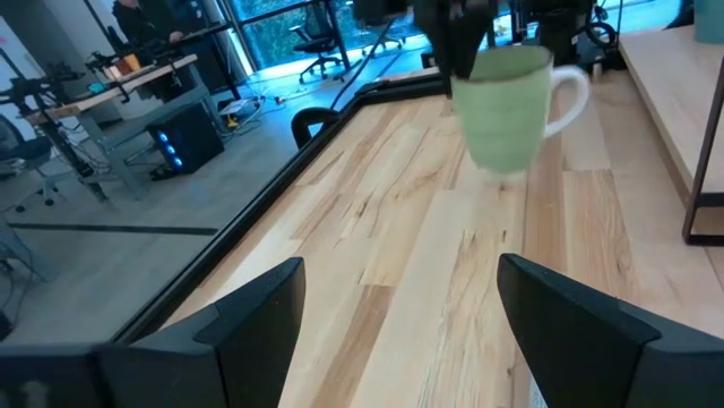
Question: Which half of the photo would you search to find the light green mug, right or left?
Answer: Right

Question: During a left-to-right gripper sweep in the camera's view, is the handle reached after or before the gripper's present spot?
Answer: After

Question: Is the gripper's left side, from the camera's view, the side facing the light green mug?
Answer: No

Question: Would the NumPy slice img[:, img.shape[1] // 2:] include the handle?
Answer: Yes

